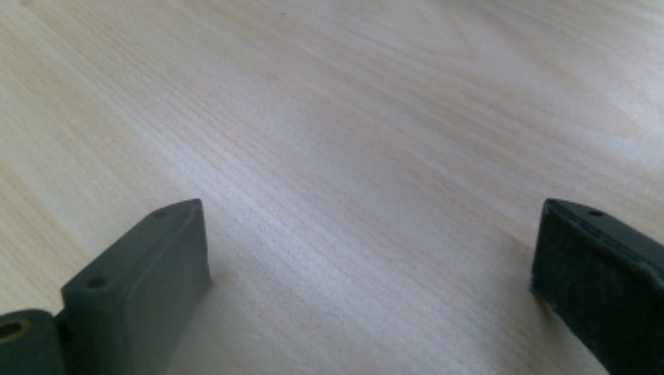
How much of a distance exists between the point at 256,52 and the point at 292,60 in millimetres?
13

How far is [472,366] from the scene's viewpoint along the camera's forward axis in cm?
9.2

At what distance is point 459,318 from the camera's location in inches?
3.83

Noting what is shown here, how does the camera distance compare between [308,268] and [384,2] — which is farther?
[384,2]

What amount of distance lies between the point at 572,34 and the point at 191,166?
0.14 m

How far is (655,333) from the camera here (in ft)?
0.20

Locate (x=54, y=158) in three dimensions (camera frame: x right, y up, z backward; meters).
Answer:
(-0.083, 0.009, -0.120)

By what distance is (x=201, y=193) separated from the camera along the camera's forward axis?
11.5cm

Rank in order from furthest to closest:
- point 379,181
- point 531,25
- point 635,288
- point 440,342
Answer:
point 531,25
point 379,181
point 440,342
point 635,288

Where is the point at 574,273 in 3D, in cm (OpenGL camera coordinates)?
(4.7, -1.7, -7.7)

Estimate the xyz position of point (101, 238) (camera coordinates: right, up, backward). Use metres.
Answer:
(-0.062, -0.014, -0.108)

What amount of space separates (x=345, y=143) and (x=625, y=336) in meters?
0.08

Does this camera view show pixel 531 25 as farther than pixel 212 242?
Yes

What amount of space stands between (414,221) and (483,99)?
0.05 metres

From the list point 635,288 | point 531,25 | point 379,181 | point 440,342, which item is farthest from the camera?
point 531,25

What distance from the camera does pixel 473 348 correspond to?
9.4cm

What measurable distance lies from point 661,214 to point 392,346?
0.08 meters

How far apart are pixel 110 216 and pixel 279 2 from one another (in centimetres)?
9.9

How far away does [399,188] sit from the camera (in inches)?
4.54

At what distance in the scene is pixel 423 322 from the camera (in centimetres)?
9.7

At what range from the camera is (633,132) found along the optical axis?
12.4 cm

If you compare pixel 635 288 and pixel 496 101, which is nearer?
pixel 635 288

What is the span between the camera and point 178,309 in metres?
0.07
